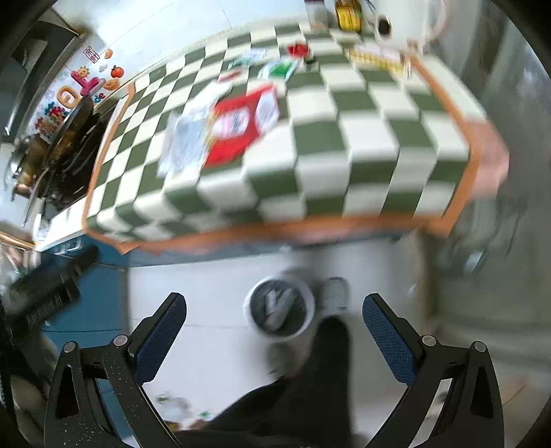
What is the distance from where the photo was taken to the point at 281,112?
0.31 metres

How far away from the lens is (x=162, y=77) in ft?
1.56

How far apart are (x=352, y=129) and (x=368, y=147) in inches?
1.54

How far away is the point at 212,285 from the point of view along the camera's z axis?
3.635 ft

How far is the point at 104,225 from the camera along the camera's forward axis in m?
0.38

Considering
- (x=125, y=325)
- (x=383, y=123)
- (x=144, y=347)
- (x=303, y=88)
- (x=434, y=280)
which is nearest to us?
(x=144, y=347)

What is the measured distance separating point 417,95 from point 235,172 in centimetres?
36.4

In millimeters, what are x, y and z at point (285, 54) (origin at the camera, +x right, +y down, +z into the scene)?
(29, -415, 359)

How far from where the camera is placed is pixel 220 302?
3.533 feet

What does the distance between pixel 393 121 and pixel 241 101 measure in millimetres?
267

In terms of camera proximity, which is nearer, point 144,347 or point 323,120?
point 144,347

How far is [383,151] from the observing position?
10.05 inches

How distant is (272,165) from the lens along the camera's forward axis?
0.949 ft

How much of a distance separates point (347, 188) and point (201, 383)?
4.136 ft

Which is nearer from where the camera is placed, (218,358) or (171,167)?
(171,167)

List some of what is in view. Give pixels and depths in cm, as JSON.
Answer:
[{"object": "green-and-white checked tablecloth", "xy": [344, 138], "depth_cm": 27.2}, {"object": "black liner", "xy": [280, 309], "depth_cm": 83.6}, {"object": "red packet", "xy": [241, 124], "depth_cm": 31.6}, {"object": "pale wrapper", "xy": [188, 141], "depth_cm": 33.5}]

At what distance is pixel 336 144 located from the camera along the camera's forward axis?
272mm

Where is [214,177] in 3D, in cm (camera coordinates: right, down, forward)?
(-8.8, -8.7, 30.6)
